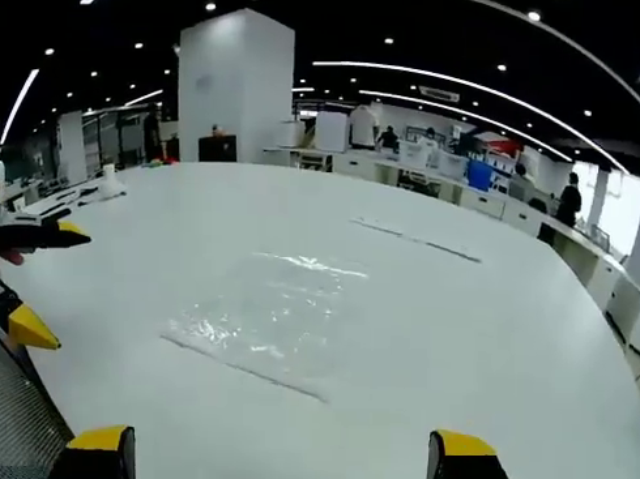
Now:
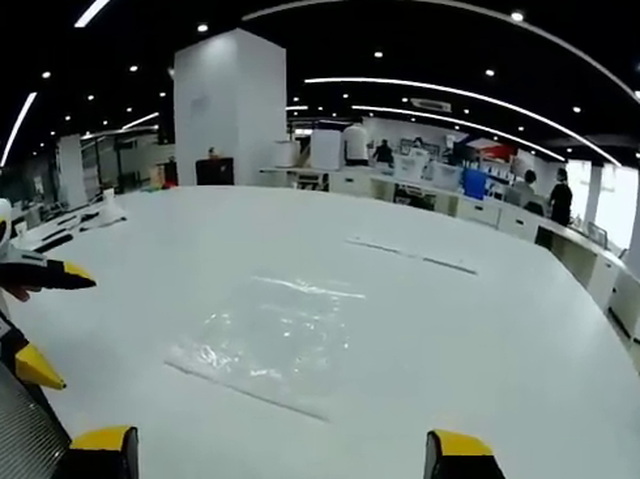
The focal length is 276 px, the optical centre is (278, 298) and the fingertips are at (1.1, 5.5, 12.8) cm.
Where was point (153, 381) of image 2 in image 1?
[148, 355]
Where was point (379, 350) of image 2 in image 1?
[381, 331]
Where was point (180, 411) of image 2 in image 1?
[176, 387]
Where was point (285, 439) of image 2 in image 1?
[283, 419]
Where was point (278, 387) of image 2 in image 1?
[277, 365]
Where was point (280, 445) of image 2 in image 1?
[277, 426]
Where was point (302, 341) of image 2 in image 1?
[302, 318]
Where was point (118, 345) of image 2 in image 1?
[113, 316]
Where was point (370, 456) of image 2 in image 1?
[369, 441]
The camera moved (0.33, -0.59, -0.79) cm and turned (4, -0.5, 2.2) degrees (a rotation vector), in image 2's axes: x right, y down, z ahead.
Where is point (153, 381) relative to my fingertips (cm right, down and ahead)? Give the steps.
Same point in image 1: (148, 355)
Lens distortion: too large to triangulate
Estimated depth ≈ 23.6 cm
Right of the camera ≈ -11.9 cm
Down from the camera ≈ 8.0 cm
From the fingertips = (right, down, depth) − fingertips = (-11.9, 8.0, 23.6) − (1.1, 5.5, 12.8) = (-13.0, 2.5, 10.8) cm
Between the fingers? no
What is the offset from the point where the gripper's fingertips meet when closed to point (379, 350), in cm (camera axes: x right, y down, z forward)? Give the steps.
Same point in image 1: (381, 331)
Lens distortion: small
With the camera's turn undone = (381, 331) rotated by (-4, 0.5, -2.2) degrees = (386, 347)
Disparity in x = 386 − 379 = 7 px, too small to triangulate
Estimated depth ≈ 27.6 cm
Right of the camera ≈ 10.7 cm
Down from the camera ≈ 5.5 cm
From the fingertips = (right, down, depth) − fingertips = (10.7, 5.5, 27.6) − (1.1, 5.5, 12.8) = (9.6, 0.0, 14.8) cm
Between the fingers? no
